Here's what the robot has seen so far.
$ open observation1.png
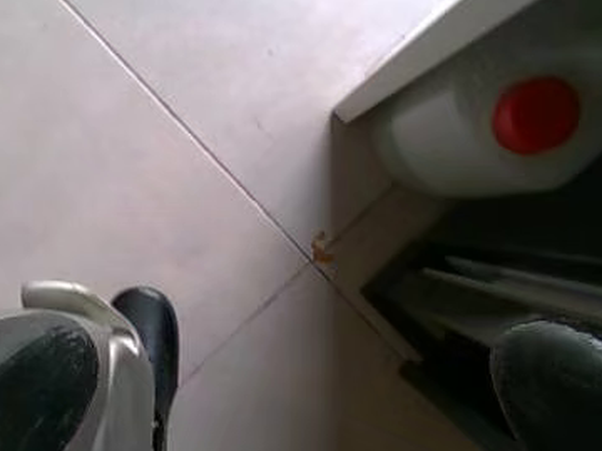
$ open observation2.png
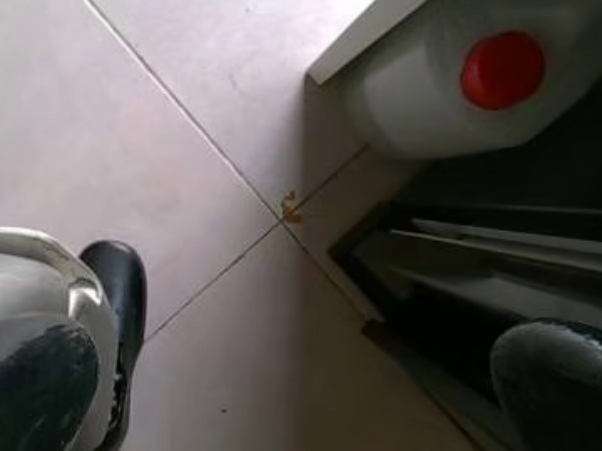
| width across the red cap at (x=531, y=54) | 47 millimeters |
